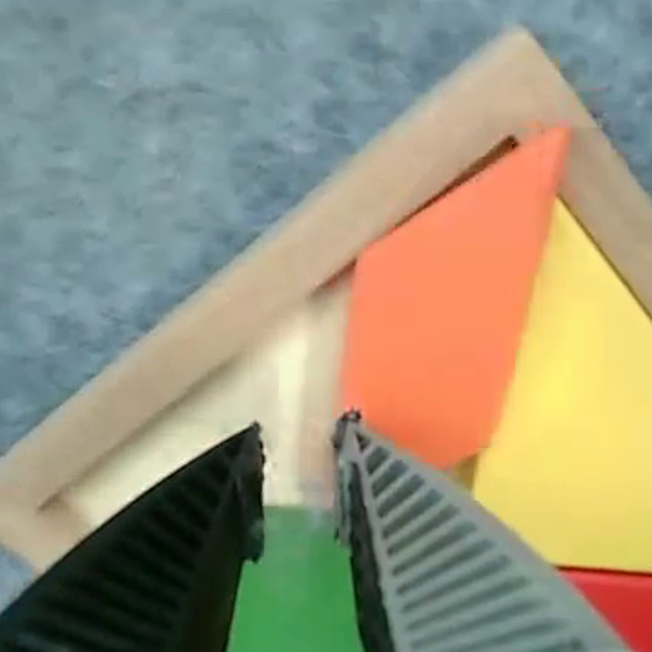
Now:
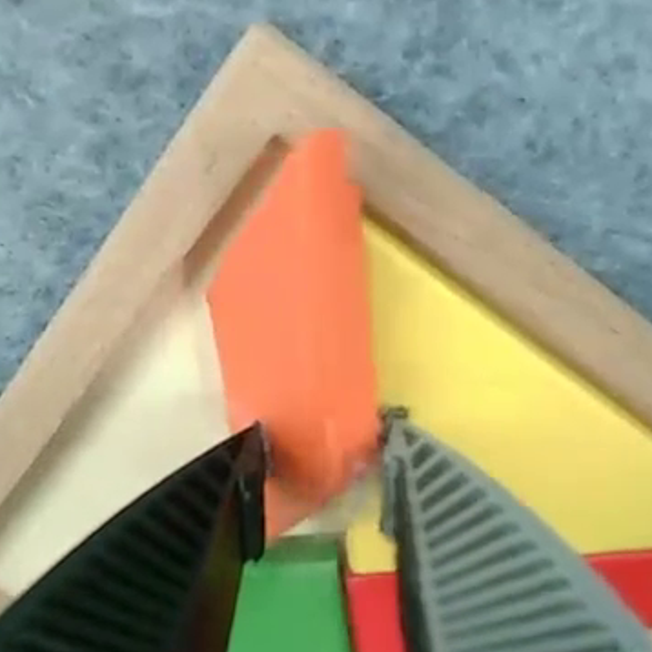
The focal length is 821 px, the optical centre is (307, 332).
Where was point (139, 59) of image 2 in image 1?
[386, 34]
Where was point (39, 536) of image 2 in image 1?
[143, 469]
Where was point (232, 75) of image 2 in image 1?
[483, 68]
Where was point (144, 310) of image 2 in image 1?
[320, 270]
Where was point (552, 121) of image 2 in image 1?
out of view
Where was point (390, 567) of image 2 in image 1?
hidden
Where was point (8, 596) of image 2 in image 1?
[89, 524]
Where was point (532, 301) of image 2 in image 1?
out of view
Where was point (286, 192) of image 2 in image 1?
[507, 185]
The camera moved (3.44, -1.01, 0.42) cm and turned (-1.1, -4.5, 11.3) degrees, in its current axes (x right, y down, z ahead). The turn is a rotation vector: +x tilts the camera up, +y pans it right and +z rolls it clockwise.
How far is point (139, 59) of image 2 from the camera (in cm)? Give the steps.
Match in image 1: (386, 34)
Lens distortion: small
With the camera's turn undone = (386, 34) rotated by (1.1, 4.5, -11.3) degrees = (389, -3)
Parallax in x = 389 - 139 = 250 px
Pixels from centre = 389 - 307 = 82 px
Depth = (focal length · move right - pixels from centre · move ahead) / parallax = (821 · 3.44 - 82 · 0.42) / 250 = (2824.24 - 34.44) / 250 = 2789.8 / 250 = 11.2 cm
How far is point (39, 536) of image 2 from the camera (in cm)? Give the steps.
Match in image 1: (143, 469)
Lens distortion: small
With the camera's turn undone = (143, 469) rotated by (1.1, 4.5, -11.3) degrees = (237, 474)
Parallax in x = 237 - 39 = 198 px
Pixels from centre = 237 - 307 = -70 px
Depth = (focal length · move right - pixels from centre · move ahead) / parallax = (821 · 3.44 - (-70) · 0.42) / 198 = (2824.24 - (-29.4)) / 198 = 2853.64 / 198 = 14.4 cm
